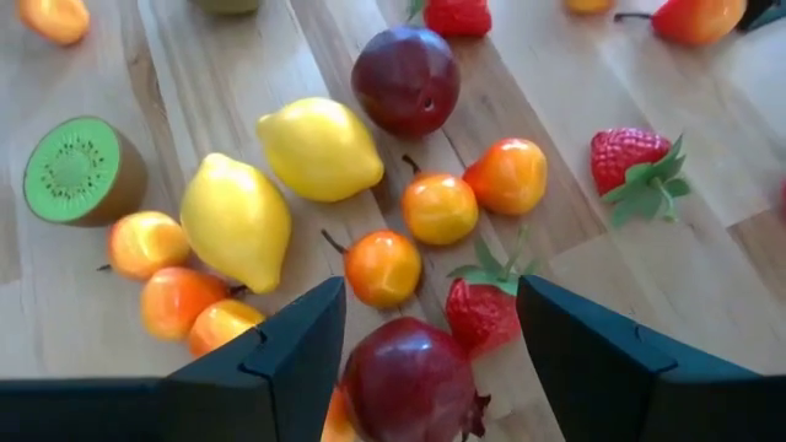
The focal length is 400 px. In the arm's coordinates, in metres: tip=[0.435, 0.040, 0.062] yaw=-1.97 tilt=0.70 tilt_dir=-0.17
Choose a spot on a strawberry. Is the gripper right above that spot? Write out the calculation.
Strawberry: at (483, 311)
Spot straight below the gripper: (451, 306)
Gap right in the picture: about 0.011 m
Gap up in the picture: about -0.003 m
Picture right, in the arm's axes = (cos(yaw), sin(yaw)) = (cos(-1.97), sin(-1.97)) = (-0.389, -0.921)
Picture up, in the arm's axes = (-sin(yaw), cos(yaw)) = (0.921, -0.389)
Move = gap right * picture right + gap up * picture up = 0.011 * (-0.389, -0.921) + (-0.003) * (0.921, -0.389) = (-0.007, -0.009) m
Goal = tip + move = (0.435, 0.040) + (-0.007, -0.009) = (0.428, 0.031) m
Distance to move = sqrt((-0.007)^2 + (-0.009)^2) = 0.011 m
Lined up (within 0.02 m)? 0.011 < 0.02, so yes
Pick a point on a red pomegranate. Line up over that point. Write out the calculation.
Red pomegranate: at (409, 386)
Spot straight below the gripper: (451, 306)
Gap right in the picture: about -0.013 m
Gap up in the picture: about -0.027 m
Picture right, in the arm's axes = (cos(yaw), sin(yaw)) = (cos(-1.97), sin(-1.97)) = (-0.389, -0.921)
Picture up, in the arm's axes = (-sin(yaw), cos(yaw)) = (0.921, -0.389)
Move = gap right * picture right + gap up * picture up = -0.013 * (-0.389, -0.921) + (-0.027) * (0.921, -0.389) = (-0.020, 0.022) m
Goal = tip + move = (0.435, 0.040) + (-0.020, 0.022) = (0.415, 0.062) m
Distance to move = sqrt((-0.020)^2 + 0.022^2) = 0.030 m
Lined up before moving (within 0.02 m)? 0.030 >= 0.02, so no
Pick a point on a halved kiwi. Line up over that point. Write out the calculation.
Halved kiwi: at (75, 171)
Spot straight below the gripper: (451, 306)
Gap right in the picture: about -0.164 m
Gap up in the picture: about 0.060 m
Picture right, in the arm's axes = (cos(yaw), sin(yaw)) = (cos(-1.97), sin(-1.97)) = (-0.389, -0.921)
Picture up, in the arm's axes = (-sin(yaw), cos(yaw)) = (0.921, -0.389)
Move = gap right * picture right + gap up * picture up = -0.164 * (-0.389, -0.921) + 0.060 * (0.921, -0.389) = (0.119, 0.128) m
Goal = tip + move = (0.435, 0.040) + (0.119, 0.128) = (0.554, 0.168) m
Distance to move = sqrt(0.119^2 + 0.128^2) = 0.175 m
Lined up before moving (within 0.02 m)? 0.175 >= 0.02, so no
